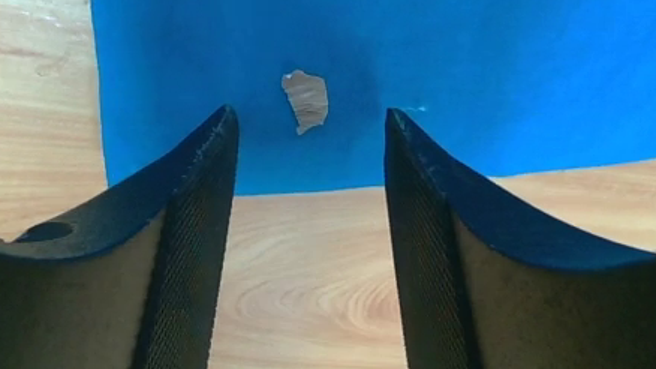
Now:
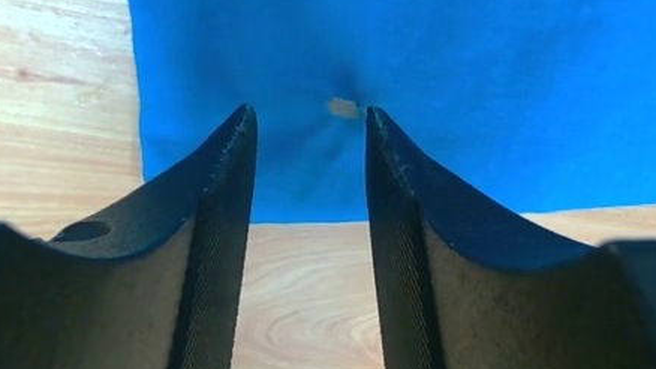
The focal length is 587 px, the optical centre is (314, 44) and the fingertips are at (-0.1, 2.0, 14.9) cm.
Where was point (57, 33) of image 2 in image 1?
[13, 4]
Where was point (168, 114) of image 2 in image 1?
[131, 93]
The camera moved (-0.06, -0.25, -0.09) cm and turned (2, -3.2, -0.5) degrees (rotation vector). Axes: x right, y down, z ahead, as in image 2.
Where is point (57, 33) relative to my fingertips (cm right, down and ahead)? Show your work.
In image 1: (13, 4)
Lens distortion: small
Without the rotation = (13, 4) rotated by (-2, 3.2, 0.5) degrees = (54, 23)
Shift in y = 23 − 33 = -10 px
Pixels from centre = 23 − 44 = -21 px
Depth = (focal length × move down − pixels from centre × move ahead) ÷ shift = (587 × (-0.25) − (-21) × (-0.09)) ÷ (-10) = (-146.75 − 1.89) ÷ (-10) = -148.64 ÷ (-10) = 14.9 cm
Right of the camera = (x − centre x) × depth ÷ focal length = (57 − 314) × 14.9 ÷ 587 = -6.5 cm
Down from the camera = (y − centre y) × depth ÷ focal length = (33 − 44) × 14.9 ÷ 587 = -0.3 cm
From the fingertips = (right, down, depth) − fingertips = (-6.5, -0.3, 14.9) − (-0.1, 2.0, 14.9) = (-6.4, -2.3, 0.0) cm
Is that point where the fingertips would close? no
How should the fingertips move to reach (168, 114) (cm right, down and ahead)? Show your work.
In image 1: (131, 93)
Lens distortion: too large to triangulate
Depth ≈ 15.5 cm
Right of the camera = (x − centre x) × depth ÷ focal length = (168 − 314) × 15.5 ÷ 587 = -3.9 cm
Down from the camera = (y − centre y) × depth ÷ focal length = (114 − 44) × 15.5 ÷ 587 = 1.8 cm
From the fingertips = (right, down, depth) − fingertips = (-3.9, 1.8, 15.5) − (-0.1, 2.0, 14.9) = (-3.8, -0.2, 0.6) cm
Is that point where the fingertips would close? maybe
